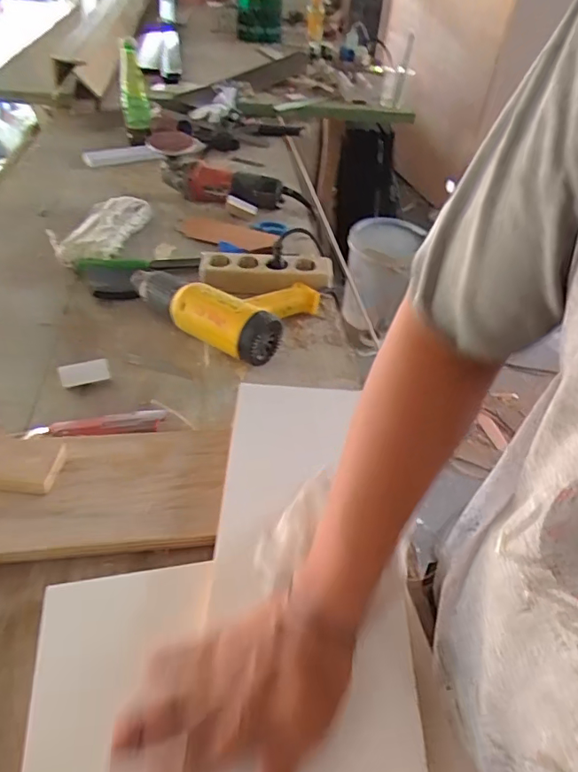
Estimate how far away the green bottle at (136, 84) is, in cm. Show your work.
Edges: (122, 39), (143, 131)
Physical size ≈ 22.3 cm
Apparent size = √((143 − 122)² + (131 − 39)²) = 94 px
Focal length ≈ 520 px
Distance from the camera = focal length × physical size ÷ apparent size = 520 × 22.3 ÷ 94 = 123.4 cm
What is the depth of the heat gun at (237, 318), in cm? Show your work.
Edges: (131, 283), (319, 301)
Physical size ≈ 27.2 cm
Apparent size = √((319 − 131)² + (301 − 283)²) = 189 px
Distance from the camera = focal length × physical size ÷ apparent size = 520 × 27.2 ÷ 189 = 74.8 cm
